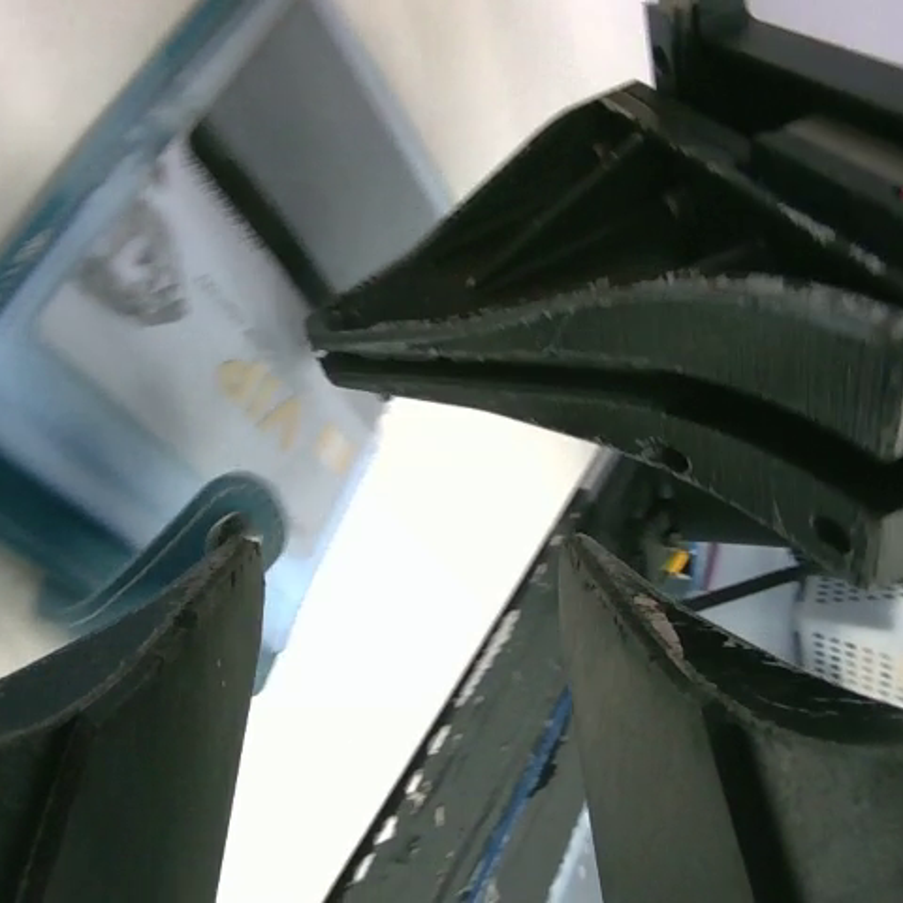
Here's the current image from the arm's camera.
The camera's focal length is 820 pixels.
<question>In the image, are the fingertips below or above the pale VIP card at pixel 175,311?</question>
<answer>Below.</answer>
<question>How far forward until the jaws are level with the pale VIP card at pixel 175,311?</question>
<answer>42 mm.</answer>
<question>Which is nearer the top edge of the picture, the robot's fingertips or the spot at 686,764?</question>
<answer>The robot's fingertips.</answer>
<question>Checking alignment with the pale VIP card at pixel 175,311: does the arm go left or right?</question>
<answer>Left.</answer>
